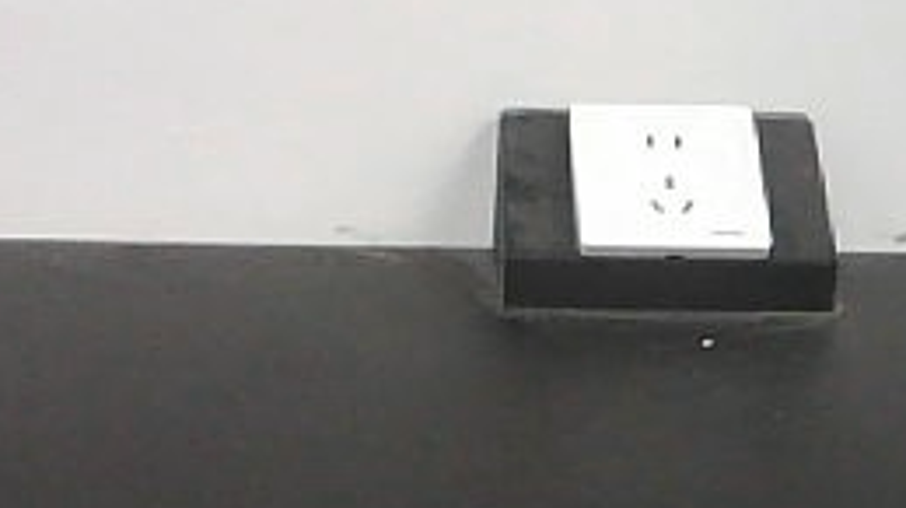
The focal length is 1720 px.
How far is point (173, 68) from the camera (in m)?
0.786
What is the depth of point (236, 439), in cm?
61.3
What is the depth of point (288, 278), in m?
0.773
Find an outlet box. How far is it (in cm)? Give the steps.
Position in the image: (669, 176)
Opposite edges: (575, 180), (760, 180)
Apparent size = 760 − 575 = 185 px
Real size ≈ 8.3 cm
Distance from the camera = focal length × real size / apparent size = 1720 × 8.3 / 185 = 77.2 cm
